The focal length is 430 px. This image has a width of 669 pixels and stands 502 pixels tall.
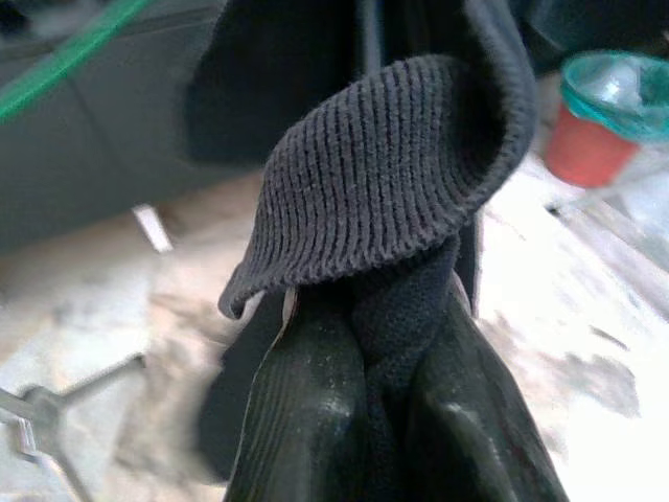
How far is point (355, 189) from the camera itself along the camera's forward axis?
6.1 cm

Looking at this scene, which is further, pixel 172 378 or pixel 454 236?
pixel 172 378

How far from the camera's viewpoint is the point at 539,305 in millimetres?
903

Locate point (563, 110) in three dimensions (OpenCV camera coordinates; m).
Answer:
(0.558, -0.344, 1.035)

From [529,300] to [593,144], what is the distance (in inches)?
16.73

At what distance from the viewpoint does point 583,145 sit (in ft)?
3.38

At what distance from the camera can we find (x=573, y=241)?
1017mm

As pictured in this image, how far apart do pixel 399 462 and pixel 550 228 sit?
1.11 meters

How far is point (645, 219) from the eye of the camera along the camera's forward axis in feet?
3.50

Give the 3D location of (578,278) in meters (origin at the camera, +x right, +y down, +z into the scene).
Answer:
(0.542, 0.065, 0.945)

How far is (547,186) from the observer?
44.68 inches

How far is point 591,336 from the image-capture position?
85.6 cm

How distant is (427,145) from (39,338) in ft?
3.37

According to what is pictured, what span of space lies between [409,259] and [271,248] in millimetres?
23

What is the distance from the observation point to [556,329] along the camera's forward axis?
2.838ft

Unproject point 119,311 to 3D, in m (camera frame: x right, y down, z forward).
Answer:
(-0.464, 0.131, 0.896)

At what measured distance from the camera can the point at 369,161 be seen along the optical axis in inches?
2.39

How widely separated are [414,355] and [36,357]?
999mm

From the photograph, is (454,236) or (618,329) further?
(618,329)

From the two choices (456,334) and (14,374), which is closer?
(456,334)
